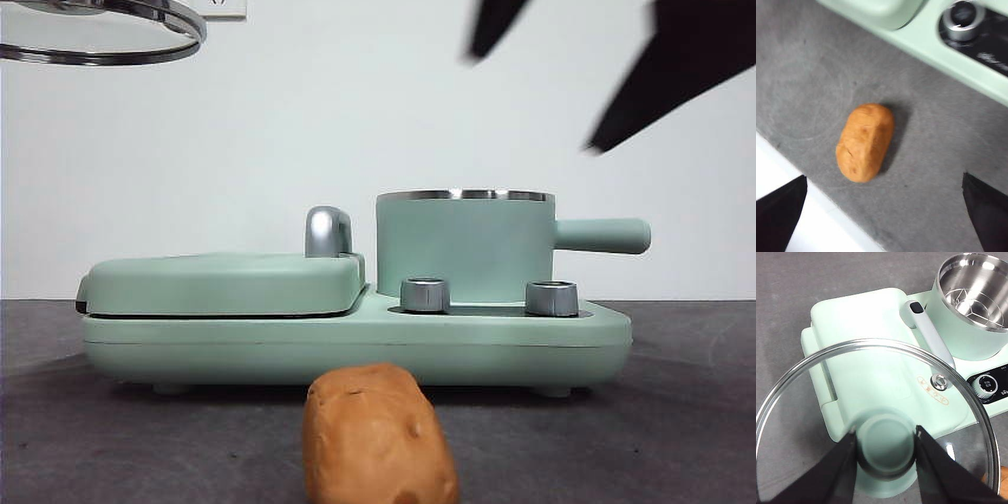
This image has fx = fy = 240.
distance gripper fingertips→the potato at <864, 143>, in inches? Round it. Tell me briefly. The fingertips are 5 inches from the potato at <864, 143>.
